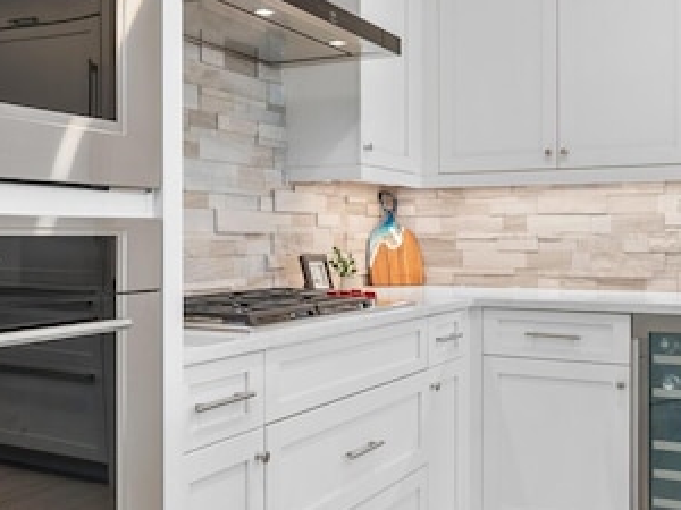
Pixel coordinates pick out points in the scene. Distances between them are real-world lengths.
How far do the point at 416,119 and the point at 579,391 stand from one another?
1.25 meters

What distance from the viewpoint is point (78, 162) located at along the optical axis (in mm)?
1324

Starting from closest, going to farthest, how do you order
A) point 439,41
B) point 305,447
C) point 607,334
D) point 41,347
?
point 41,347 < point 305,447 < point 607,334 < point 439,41

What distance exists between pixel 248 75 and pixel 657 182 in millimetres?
1576

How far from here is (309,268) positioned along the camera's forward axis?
3113 millimetres

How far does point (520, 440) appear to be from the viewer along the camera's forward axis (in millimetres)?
3016

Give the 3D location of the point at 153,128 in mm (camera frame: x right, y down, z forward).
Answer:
(-315, -216, 1464)

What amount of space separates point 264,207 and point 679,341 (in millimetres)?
1458

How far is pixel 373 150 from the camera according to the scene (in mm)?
3123

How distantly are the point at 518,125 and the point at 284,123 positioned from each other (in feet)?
2.97

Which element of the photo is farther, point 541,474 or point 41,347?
point 541,474

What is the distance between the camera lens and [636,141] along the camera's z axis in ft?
10.3

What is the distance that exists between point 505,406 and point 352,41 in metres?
1.36

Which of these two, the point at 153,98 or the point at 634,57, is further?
the point at 634,57

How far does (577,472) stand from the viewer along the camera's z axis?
292cm

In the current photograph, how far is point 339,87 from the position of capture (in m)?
3.11

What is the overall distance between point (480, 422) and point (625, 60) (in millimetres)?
1421

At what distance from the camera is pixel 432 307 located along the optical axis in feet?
8.99

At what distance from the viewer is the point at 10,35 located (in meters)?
1.23

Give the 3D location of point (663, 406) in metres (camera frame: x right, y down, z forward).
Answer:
(1.05, 0.49, 2.82)

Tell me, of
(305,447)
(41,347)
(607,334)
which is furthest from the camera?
(607,334)

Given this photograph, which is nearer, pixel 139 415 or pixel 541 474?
pixel 139 415

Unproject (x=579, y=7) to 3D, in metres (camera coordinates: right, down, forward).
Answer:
(0.90, -0.93, 3.20)
